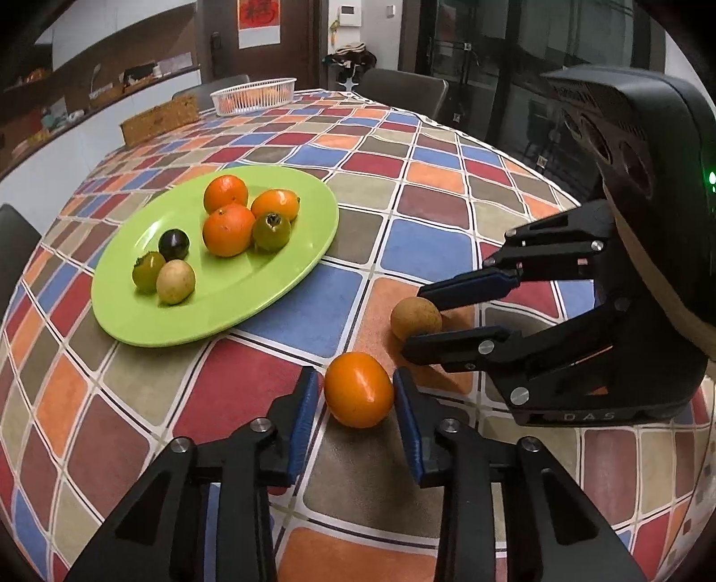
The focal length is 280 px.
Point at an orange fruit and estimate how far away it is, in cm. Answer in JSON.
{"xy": [358, 390], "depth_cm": 10.6}
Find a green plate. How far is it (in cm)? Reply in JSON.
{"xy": [268, 286], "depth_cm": 15.1}
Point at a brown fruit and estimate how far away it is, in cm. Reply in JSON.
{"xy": [413, 316], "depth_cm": 13.8}
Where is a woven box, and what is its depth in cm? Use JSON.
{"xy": [159, 119], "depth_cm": 50.9}
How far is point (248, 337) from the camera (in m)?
0.150
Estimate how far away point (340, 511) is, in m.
0.095
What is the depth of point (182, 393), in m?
0.125
